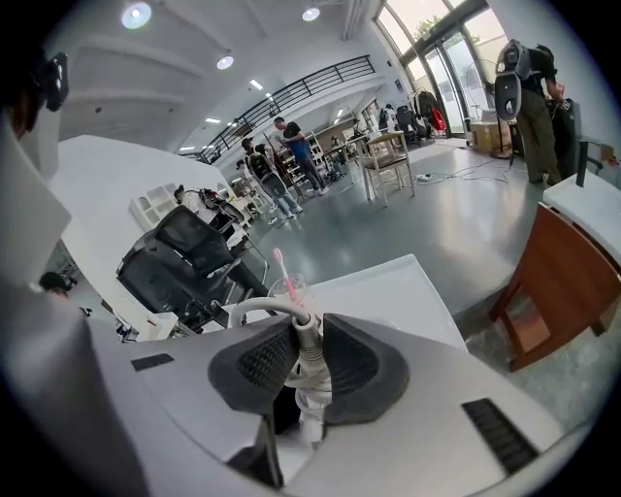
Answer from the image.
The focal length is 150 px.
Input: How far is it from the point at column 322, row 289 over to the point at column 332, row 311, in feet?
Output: 0.2
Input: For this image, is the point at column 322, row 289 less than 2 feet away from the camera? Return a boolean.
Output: true
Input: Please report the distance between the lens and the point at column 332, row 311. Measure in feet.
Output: 1.0
